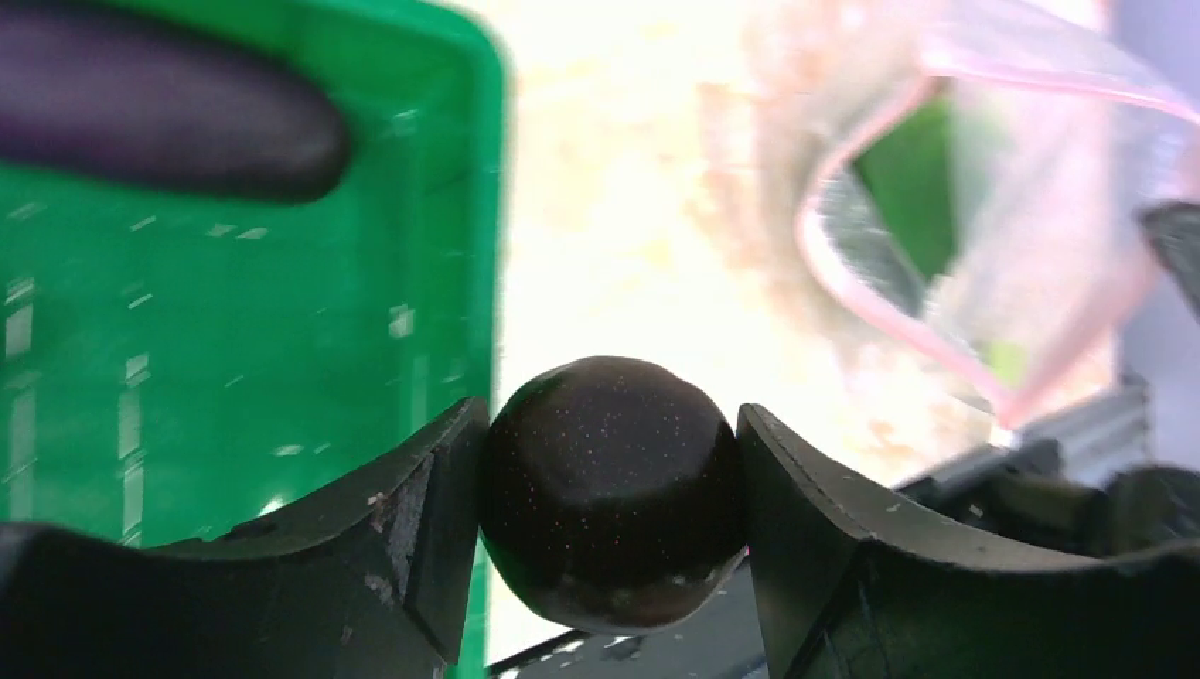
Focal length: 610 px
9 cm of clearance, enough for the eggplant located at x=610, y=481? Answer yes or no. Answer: yes
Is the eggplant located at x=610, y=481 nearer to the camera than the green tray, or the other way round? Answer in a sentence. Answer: The eggplant sits closer.
